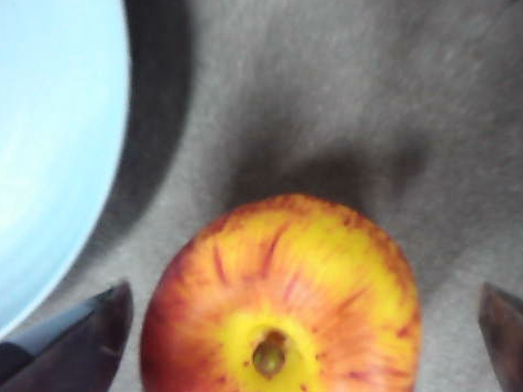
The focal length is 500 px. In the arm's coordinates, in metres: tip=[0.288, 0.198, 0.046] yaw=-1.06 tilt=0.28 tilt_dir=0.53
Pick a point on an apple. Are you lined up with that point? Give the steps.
Apple: pixel (283, 324)
Where the gripper would land: (308, 297)
Offset right in the picture ≈ -0.005 m
Offset up in the picture ≈ 0.002 m
Picture right, in the arm's axes = (cos(yaw), sin(yaw)) = (cos(-1.06), sin(-1.06)) = (0.489, -0.872)
Picture up, in the arm's axes = (-sin(yaw), cos(yaw)) = (0.872, 0.489)
Move = offset right × picture right + offset up × picture up = -0.005 × (0.489, -0.872) + 0.002 × (0.872, 0.489) = (-0.001, 0.005) m
New position = tip + move = (0.288, 0.198) + (-0.001, 0.005) = (0.287, 0.203) m
Length of the move = √((-0.001)² + 0.005²) = 0.005 m
Lined up (within 0.02 m)? 0.005 < 0.02, so yes
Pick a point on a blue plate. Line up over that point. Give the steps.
Blue plate: pixel (12, 124)
Where the gripper would land: (308, 297)
Offset right in the picture ≈ -0.093 m
Offset up in the picture ≈ 0.046 m
Picture right, in the arm's axes = (cos(yaw), sin(yaw)) = (cos(-1.06), sin(-1.06)) = (0.489, -0.872)
Picture up, in the arm's axes = (-sin(yaw), cos(yaw)) = (0.872, 0.489)
Move = offset right × picture right + offset up × picture up = -0.093 × (0.489, -0.872) + 0.046 × (0.872, 0.489) = (-0.005, 0.104) m
New position = tip + move = (0.288, 0.198) + (-0.005, 0.104) = (0.283, 0.302) m
Length of the move = √((-0.005)² + 0.104²) = 0.104 m
Lined up already (within 0.02 m)? 0.104 ≥ 0.02, so no
